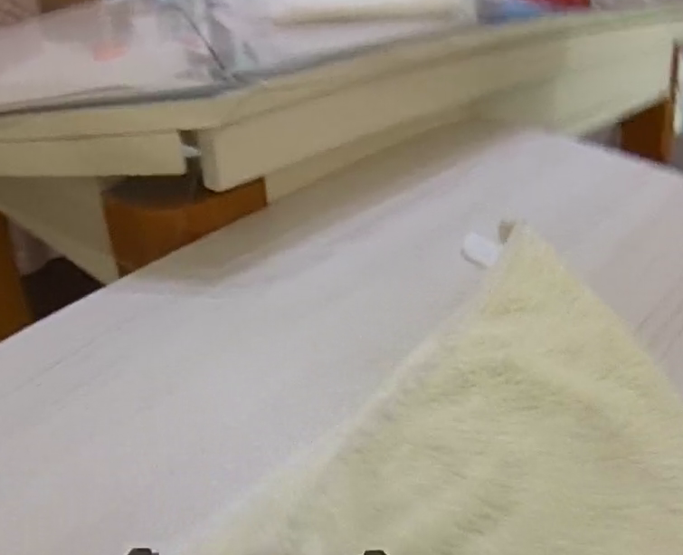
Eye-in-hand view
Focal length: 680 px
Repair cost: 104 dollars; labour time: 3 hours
### what is distance of the pale yellow towel at <507, 455> to the camera
(Unit: inches) Answer in JSON.
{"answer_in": 9.4}

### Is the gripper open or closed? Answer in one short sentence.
The gripper is open.

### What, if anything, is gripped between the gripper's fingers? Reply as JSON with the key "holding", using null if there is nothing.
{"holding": null}

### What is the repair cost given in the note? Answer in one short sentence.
The repair cost is 104 dollars.

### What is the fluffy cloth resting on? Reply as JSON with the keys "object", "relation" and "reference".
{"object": "fluffy cloth", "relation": "on", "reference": "pale tabletop"}

